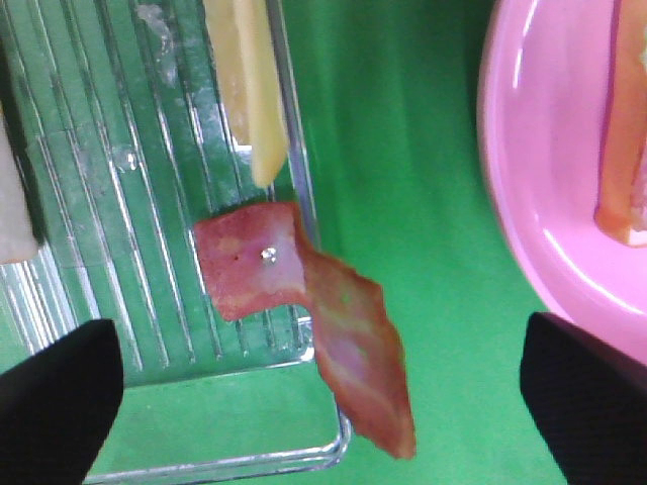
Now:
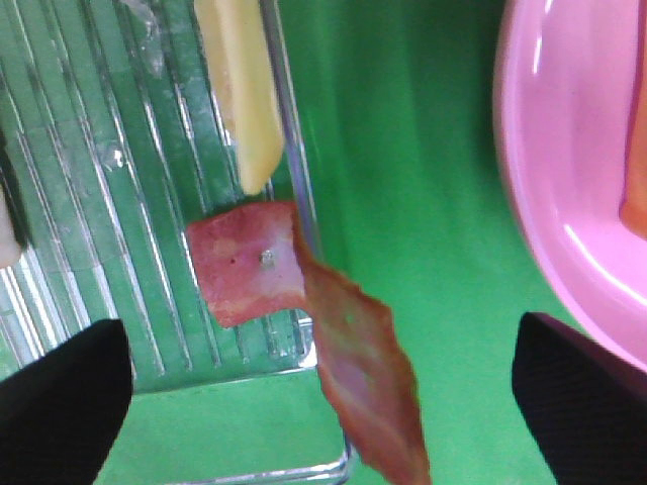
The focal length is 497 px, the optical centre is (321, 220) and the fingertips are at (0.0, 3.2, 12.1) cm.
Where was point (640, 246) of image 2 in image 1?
[614, 249]
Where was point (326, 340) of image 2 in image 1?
[323, 322]
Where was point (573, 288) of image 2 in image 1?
[552, 286]
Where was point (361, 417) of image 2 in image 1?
[354, 390]
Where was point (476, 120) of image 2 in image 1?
[463, 130]
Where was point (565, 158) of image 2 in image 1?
[544, 166]
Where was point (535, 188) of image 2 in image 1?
[516, 193]
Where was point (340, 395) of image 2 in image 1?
[335, 372]
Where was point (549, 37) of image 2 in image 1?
[529, 55]
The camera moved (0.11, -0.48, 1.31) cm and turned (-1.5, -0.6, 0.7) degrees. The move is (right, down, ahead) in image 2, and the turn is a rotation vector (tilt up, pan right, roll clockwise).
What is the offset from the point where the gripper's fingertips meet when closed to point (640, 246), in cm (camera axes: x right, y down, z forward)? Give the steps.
Same point in image 1: (614, 249)
Lens distortion: small
Corrected for the turn = (614, 249) rotated by (1.5, 0.6, -0.7) degrees = (621, 232)
Shift in x = 621 - 640 = -19 px
Pixels from centre = 621 - 321 = 300 px
Depth = (focal length · move right - pixels from centre · move ahead) / shift = (497 · 0.11 - 300 · 1.31) / (-19) = (54.67 - 393) / (-19) = -338.33 / (-19) = 17.8 cm
Right of the camera = (x - centre x) · depth / focal length = (640 - 321) · 17.8 / 497 = 11.4 cm
Down from the camera = (y - centre y) · depth / focal length = (246 - 220) · 17.8 / 497 = 0.9 cm
From the fingertips = (right, down, depth) - fingertips = (11.4, 0.9, 17.8) - (0.0, 3.2, 12.1) = (11.4, -2.3, 5.7) cm
Between the fingers? no
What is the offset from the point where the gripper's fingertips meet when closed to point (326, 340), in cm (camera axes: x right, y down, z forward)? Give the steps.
Same point in image 1: (323, 322)
Lens distortion: small
Corrected for the turn = (323, 322) rotated by (1.5, 0.6, -0.7) degrees = (329, 308)
Shift in y = 308 - 340 = -32 px
Pixels from centre = 308 - 220 = 88 px
Depth = (focal length · move down - pixels from centre · move ahead) / shift = (497 · (-0.48) - 88 · 1.31) / (-32) = (-238.56 - 115.28) / (-32) = -353.84 / (-32) = 11.1 cm
Right of the camera = (x - centre x) · depth / focal length = (326 - 321) · 11.1 / 497 = 0.1 cm
Down from the camera = (y - centre y) · depth / focal length = (340 - 220) · 11.1 / 497 = 2.7 cm
From the fingertips = (right, down, depth) - fingertips = (0.1, 2.7, 11.1) - (0.0, 3.2, 12.1) = (0.1, -0.5, -1.0) cm
Between the fingers? yes
